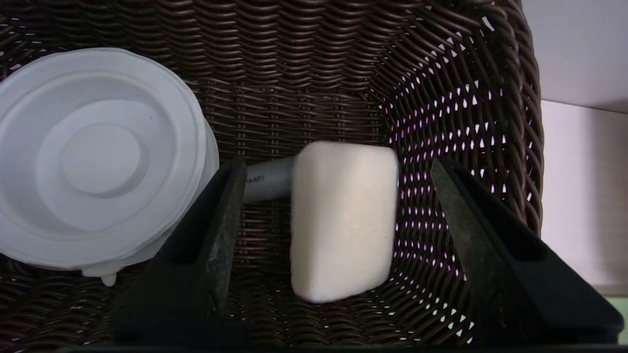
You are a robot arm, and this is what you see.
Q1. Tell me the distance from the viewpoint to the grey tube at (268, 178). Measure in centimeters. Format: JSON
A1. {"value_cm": 19.7}

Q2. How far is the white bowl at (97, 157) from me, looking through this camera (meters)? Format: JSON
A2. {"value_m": 0.163}

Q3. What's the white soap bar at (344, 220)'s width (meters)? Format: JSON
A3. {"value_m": 0.061}

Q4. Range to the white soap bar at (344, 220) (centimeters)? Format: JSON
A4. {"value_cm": 17.0}

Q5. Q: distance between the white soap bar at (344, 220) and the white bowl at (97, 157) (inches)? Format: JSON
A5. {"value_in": 5.2}

